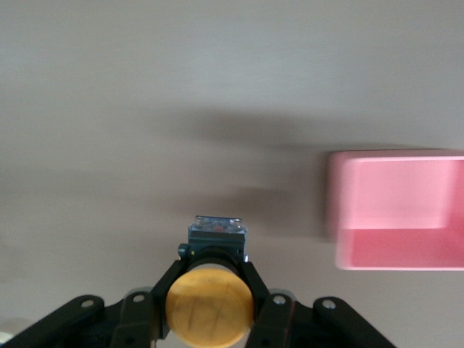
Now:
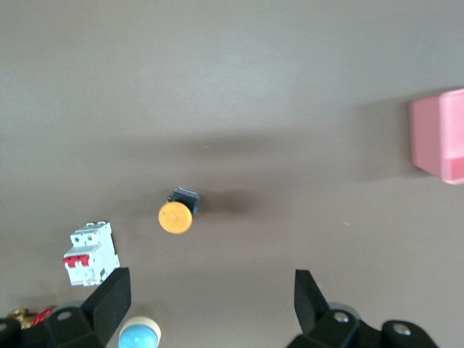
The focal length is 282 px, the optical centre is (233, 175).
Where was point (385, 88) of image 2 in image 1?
[303, 130]
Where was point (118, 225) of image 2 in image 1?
out of view
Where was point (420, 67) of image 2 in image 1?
[351, 112]
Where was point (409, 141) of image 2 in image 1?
[326, 199]
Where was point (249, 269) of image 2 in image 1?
hidden
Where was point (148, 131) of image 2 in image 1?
[15, 132]
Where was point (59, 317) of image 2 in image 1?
on the gripper
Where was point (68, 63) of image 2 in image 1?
out of view
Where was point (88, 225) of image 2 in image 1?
out of view
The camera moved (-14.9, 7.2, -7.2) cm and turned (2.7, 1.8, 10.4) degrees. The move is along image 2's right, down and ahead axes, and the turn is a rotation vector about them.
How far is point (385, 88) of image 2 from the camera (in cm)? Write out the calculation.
Match in image 1: (303, 130)
Lens distortion: small
Without the rotation = (303, 130) rotated by (-2.7, -1.8, -10.4) degrees = (285, 133)
Disparity in x = 285 - 385 = -100 px
Pixels from centre = 285 - 233 = 52 px
Depth = (focal length * move right - pixels from centre * move ahead) / disparity = (282 * (-14.9) - 52 * (-7.2)) / (-100) = (-4201.8 - (-374.4)) / (-100) = -3827.4 / (-100) = 38.3 cm
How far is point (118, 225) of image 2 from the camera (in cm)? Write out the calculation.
Match in image 1: out of view, so can't triangulate
Depth by eye: about 41.3 cm
